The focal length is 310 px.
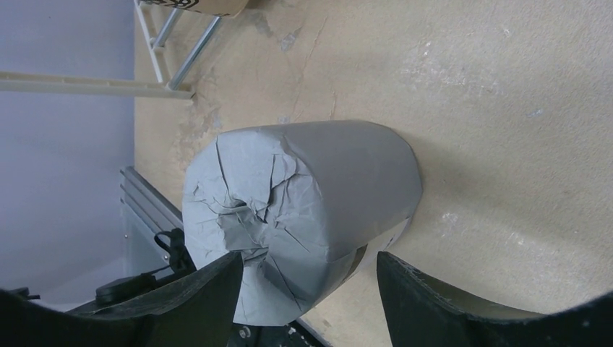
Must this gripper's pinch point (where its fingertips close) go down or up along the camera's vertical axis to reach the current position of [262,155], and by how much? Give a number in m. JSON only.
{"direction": "up", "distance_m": 0.046}

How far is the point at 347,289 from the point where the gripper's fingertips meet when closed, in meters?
0.14

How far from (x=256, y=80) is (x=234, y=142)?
0.569ft

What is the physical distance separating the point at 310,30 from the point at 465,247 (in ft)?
0.65

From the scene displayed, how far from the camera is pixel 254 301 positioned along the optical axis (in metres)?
0.15

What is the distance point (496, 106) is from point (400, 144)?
57 millimetres

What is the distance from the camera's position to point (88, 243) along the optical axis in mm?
565

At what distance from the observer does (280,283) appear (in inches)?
5.57

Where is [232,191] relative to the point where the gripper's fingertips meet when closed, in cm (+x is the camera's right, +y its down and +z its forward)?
(-3.6, -2.9, 0.4)

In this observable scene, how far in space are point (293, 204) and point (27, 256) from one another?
601mm

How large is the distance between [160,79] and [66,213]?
337 millimetres

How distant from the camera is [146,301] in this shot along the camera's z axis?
79 mm

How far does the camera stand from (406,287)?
100mm

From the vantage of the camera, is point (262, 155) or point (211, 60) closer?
point (262, 155)

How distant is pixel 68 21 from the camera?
0.43 m

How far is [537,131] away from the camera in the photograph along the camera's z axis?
0.535 ft

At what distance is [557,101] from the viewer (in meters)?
0.16

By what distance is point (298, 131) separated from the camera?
0.14 metres

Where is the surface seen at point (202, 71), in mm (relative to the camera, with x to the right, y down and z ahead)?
(-127, -122, 360)

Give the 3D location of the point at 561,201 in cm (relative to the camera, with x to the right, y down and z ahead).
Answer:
(12.9, 1.2, 16.1)

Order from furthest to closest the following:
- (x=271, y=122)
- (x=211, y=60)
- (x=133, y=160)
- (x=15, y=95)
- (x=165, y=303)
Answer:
(x=133, y=160) > (x=15, y=95) > (x=211, y=60) > (x=271, y=122) > (x=165, y=303)

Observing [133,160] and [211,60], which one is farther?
[133,160]

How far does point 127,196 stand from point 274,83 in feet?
1.41

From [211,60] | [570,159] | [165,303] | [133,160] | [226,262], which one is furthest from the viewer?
[133,160]

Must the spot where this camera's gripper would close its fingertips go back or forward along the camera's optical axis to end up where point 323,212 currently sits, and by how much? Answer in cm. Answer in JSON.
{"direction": "back", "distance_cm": 2.2}

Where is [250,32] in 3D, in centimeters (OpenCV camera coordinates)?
(-5.8, -13.7, 29.6)

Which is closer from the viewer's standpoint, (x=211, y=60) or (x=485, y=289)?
(x=485, y=289)
